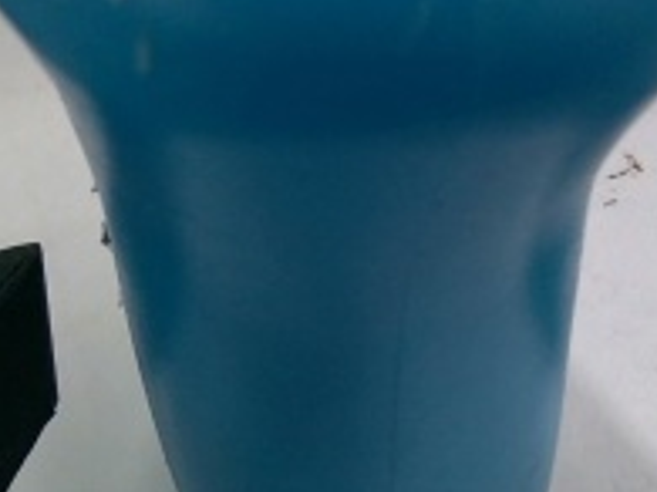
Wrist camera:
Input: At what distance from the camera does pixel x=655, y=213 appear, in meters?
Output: Approx. 0.224 m.
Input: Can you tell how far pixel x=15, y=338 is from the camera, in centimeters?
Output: Approx. 8.6 cm.
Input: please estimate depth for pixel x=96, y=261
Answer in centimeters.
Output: Approx. 21.8 cm.
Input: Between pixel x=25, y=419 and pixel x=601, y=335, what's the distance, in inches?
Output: Approx. 5.9 in.
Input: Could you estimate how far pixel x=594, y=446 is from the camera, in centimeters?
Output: Approx. 17.2 cm.
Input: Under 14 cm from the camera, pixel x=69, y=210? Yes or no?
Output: No.
